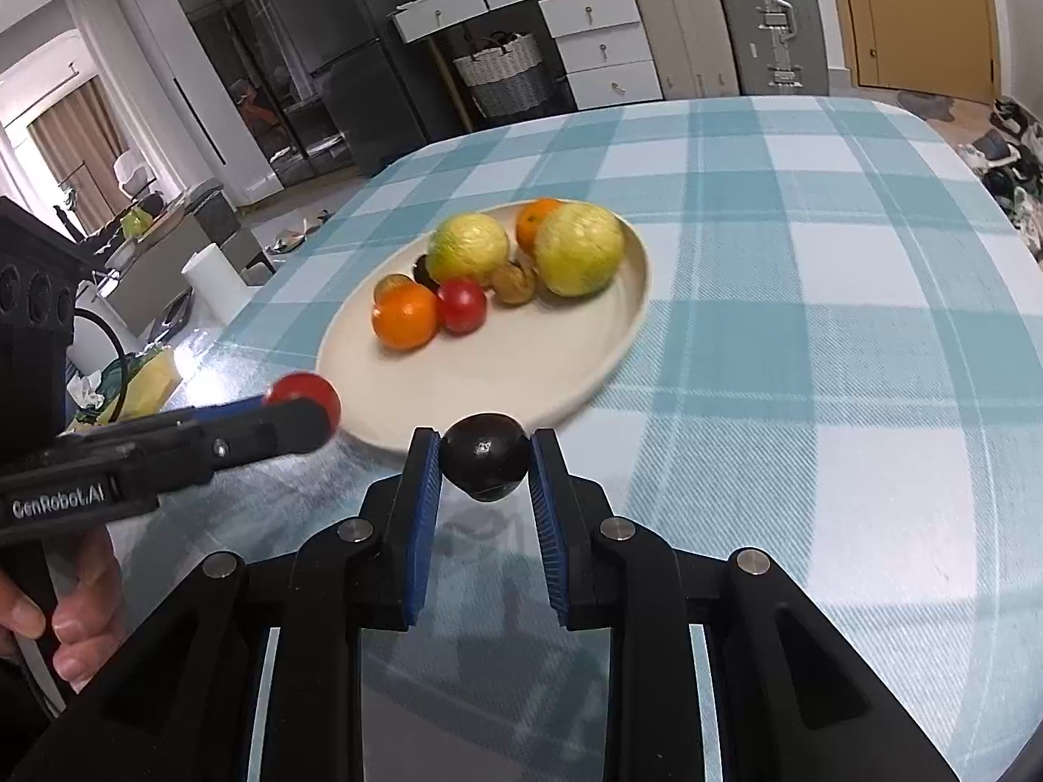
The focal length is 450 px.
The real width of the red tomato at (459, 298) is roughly 27 mm.
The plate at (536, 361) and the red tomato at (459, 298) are 56 mm apart.
